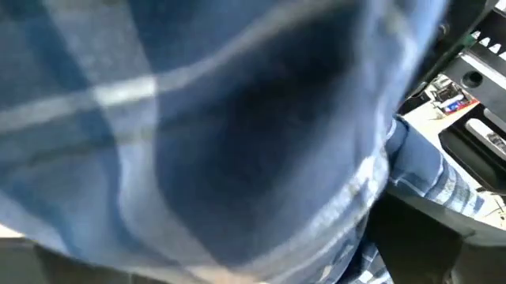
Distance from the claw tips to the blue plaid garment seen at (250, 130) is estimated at 5.5 centimeters.
